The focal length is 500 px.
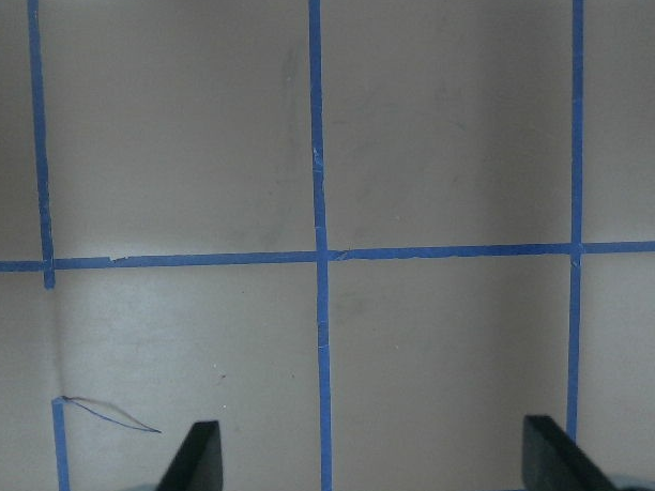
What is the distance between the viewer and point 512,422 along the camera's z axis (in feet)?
1.560

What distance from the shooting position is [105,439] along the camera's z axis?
464mm

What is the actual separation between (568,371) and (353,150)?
11.58 inches

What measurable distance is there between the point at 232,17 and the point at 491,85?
0.237 metres

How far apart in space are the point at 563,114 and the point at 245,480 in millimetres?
452

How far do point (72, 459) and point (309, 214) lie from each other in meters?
0.319

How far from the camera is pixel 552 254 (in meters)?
0.463

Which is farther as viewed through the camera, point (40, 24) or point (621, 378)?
point (621, 378)

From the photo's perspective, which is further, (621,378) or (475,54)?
(621,378)

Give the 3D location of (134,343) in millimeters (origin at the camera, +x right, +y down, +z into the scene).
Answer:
(-177, 90, 457)

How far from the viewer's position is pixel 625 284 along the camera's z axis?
18.43 inches

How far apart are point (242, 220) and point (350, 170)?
10.8 cm

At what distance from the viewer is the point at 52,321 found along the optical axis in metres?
0.453

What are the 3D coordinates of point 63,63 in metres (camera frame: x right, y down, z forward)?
(-0.229, -0.158, 0.435)

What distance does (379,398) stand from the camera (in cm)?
46.9

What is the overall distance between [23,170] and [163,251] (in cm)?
14.1

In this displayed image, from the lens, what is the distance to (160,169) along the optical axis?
0.445 metres

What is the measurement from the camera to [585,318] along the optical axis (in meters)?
0.470

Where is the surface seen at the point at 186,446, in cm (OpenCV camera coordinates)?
(-3.6, 5.2, 12.8)

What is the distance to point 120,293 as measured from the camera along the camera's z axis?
453mm
